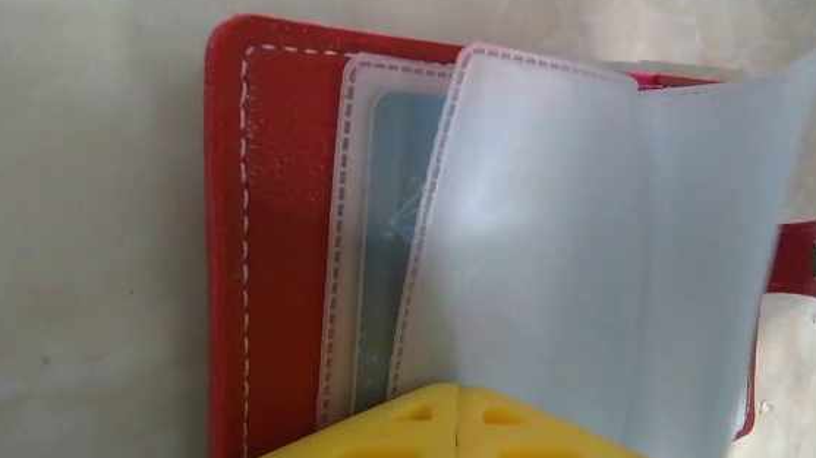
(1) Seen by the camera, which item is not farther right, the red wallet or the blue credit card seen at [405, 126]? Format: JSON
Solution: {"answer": "the red wallet"}
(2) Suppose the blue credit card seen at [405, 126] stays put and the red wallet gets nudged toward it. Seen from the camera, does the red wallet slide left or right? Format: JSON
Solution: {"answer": "right"}
